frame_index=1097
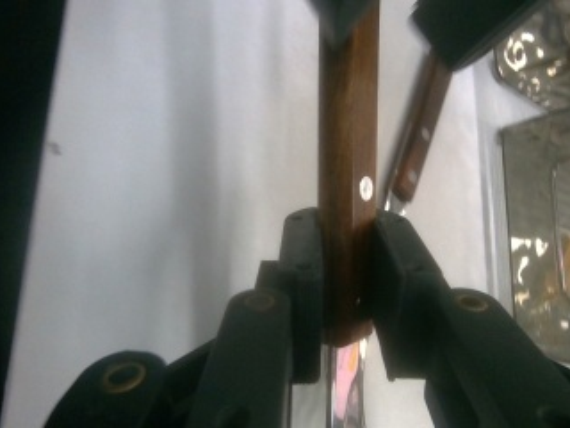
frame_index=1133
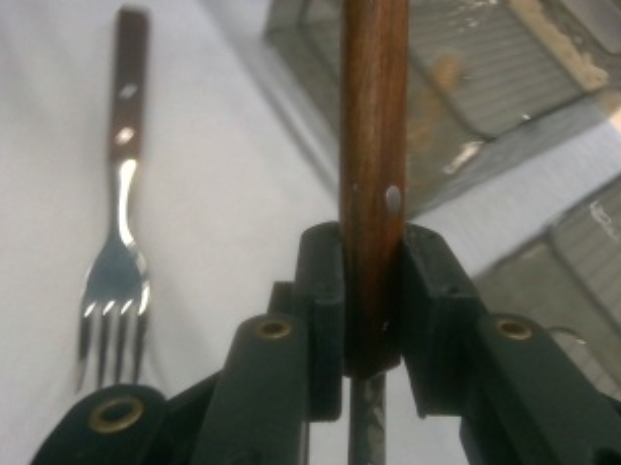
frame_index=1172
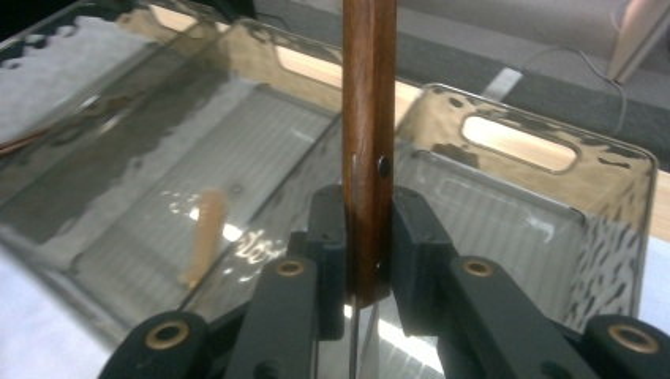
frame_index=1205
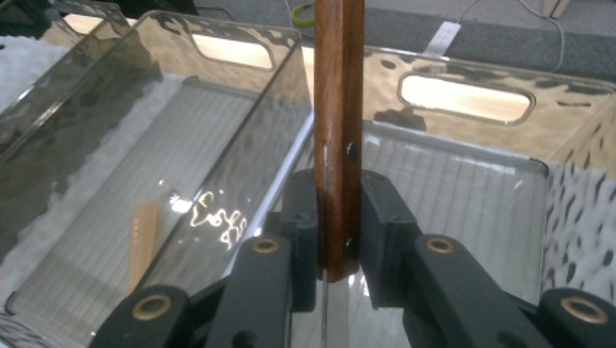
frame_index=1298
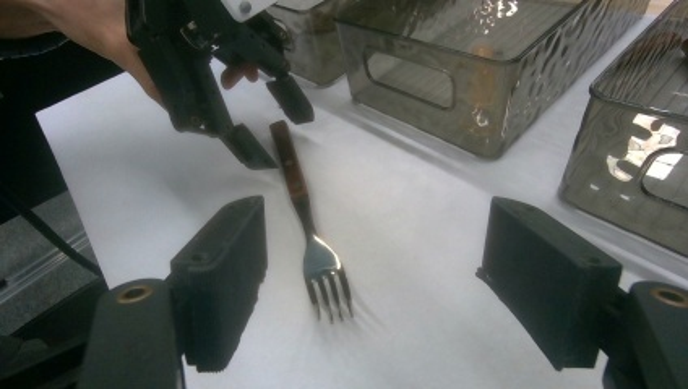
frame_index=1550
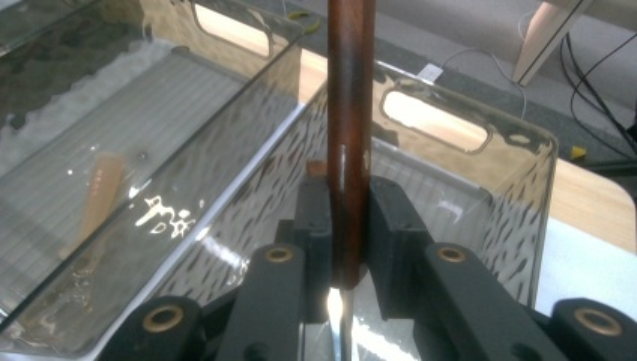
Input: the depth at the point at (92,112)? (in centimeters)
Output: The camera is 28.6 centimetres from the point at (92,112).
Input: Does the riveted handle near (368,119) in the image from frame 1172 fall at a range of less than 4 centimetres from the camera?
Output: No.
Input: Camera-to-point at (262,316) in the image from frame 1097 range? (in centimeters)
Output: Depth: 6.3 centimetres.
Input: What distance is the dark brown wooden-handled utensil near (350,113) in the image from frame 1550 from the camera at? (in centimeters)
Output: 8.8 centimetres.
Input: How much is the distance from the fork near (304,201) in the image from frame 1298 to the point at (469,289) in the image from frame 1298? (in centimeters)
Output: About 12.2 centimetres, straight-line.
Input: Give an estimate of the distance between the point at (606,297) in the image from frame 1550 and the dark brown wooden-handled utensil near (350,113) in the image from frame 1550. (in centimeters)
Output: Approximately 27.5 centimetres.
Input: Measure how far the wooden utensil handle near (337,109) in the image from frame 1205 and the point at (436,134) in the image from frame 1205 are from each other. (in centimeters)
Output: Roughly 20.5 centimetres in a straight line.
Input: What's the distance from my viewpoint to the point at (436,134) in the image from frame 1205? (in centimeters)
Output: Maybe 25.4 centimetres.
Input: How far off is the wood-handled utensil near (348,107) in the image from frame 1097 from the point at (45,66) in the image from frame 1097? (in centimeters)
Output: approx 8.7 centimetres
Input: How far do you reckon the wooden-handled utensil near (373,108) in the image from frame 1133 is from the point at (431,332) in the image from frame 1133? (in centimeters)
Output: Straight line: 3.8 centimetres.
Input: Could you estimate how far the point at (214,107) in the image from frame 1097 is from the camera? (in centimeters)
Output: The camera is 13.6 centimetres from the point at (214,107) in the image from frame 1097.
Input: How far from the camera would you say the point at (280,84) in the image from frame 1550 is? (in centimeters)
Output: Approximately 25.8 centimetres.
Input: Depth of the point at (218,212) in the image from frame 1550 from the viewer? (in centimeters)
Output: 16.4 centimetres from the camera.
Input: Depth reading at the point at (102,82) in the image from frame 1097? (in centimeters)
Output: 11.6 centimetres, roughly.
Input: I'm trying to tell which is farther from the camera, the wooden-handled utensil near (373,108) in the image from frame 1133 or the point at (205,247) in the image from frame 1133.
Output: Farther: the point at (205,247) in the image from frame 1133
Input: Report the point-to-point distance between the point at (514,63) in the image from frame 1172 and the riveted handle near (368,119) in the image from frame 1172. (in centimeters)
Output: They're about 164.5 centimetres apart.
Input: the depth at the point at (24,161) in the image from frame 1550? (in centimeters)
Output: Looks like 25.4 centimetres.
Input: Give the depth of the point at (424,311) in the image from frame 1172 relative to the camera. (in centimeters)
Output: Estimated at 7.2 centimetres.
